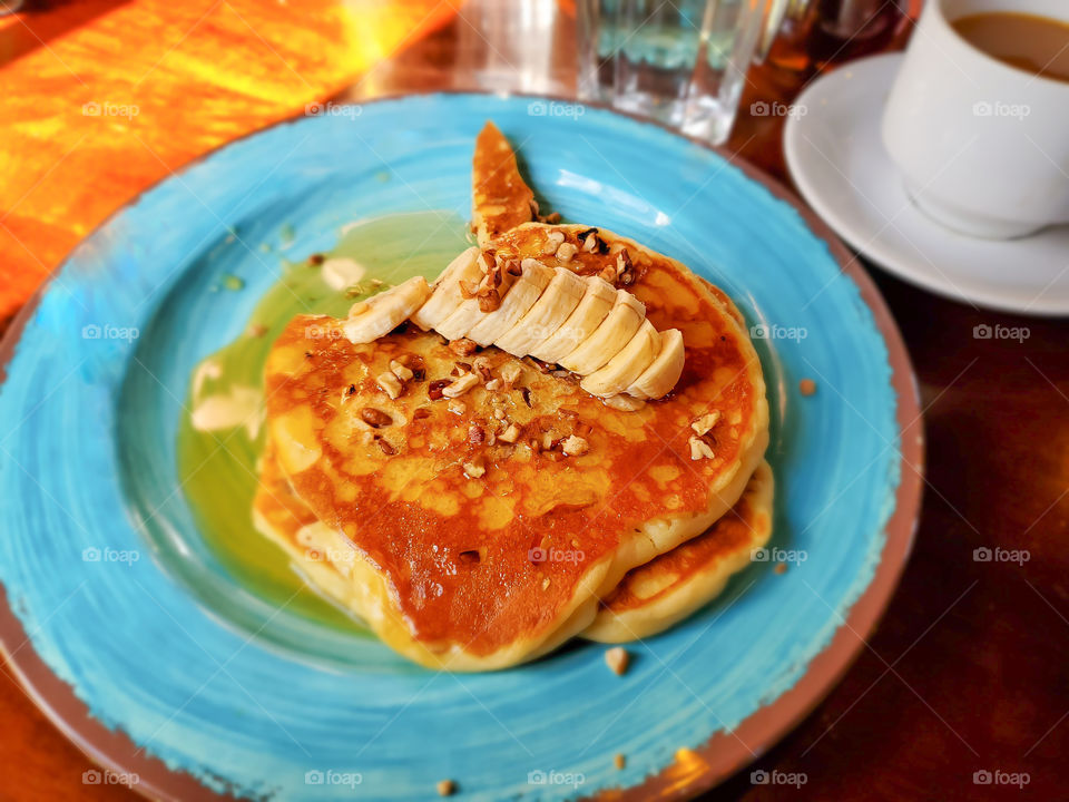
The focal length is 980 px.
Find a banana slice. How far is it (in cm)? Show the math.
Location: (545, 313)
Edges: (508, 352), (580, 276)
Apparent size = sqrt((580 - 508)**2 + (352 - 276)**2) = 105 px
Physical size ~ 3.0 cm
Depth = focal length * physical size / apparent size = 980 * 3.0 / 105 = 28.0 cm
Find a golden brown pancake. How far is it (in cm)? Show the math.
Location: (520, 483)
Edges: (306, 501), (765, 439)
Apparent size = sqrt((765 - 306)**2 + (501 - 439)**2) = 463 px
Physical size ~ 13.2 cm
Depth = focal length * physical size / apparent size = 980 * 13.2 / 463 = 27.9 cm
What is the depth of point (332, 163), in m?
0.357
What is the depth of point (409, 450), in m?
0.284
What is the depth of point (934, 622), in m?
0.274
